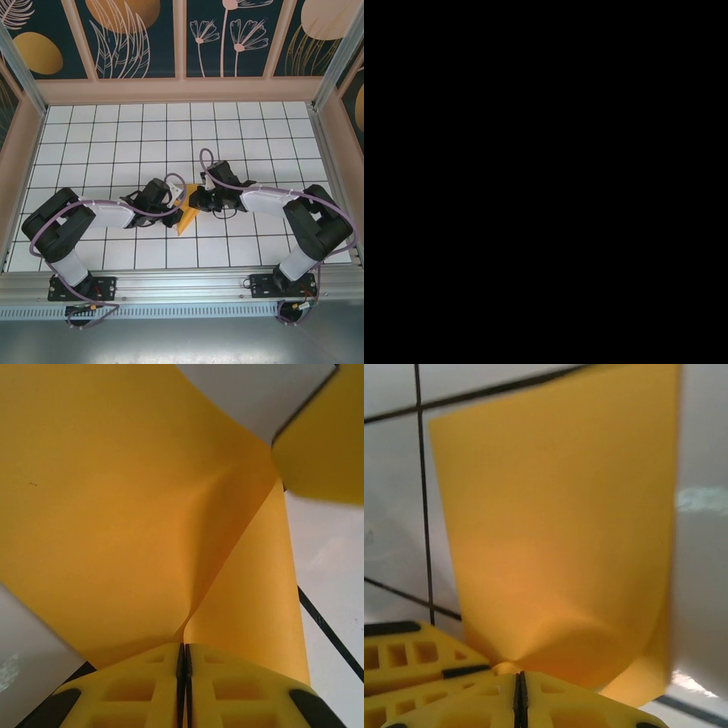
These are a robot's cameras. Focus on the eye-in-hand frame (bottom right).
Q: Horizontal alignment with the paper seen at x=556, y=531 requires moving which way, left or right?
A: right
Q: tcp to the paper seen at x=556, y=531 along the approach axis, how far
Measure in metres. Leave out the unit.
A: 0.04
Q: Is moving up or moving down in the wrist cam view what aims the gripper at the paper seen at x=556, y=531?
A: up
